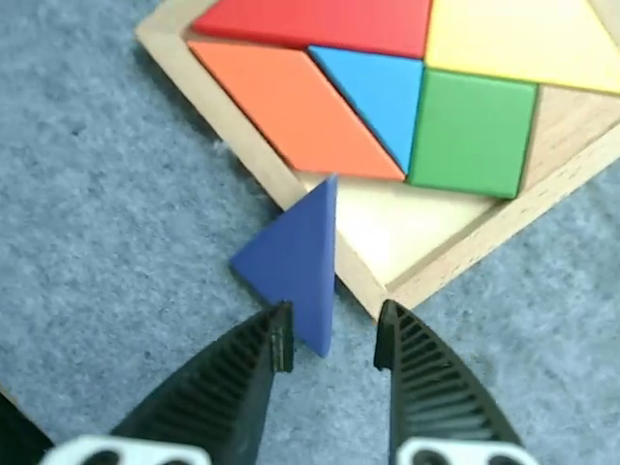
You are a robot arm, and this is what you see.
What are the coordinates, in centimeters, of the green square in a camera-centered frame with axes x right, y forward, z up?
[4.7, 13.3, 3.5]
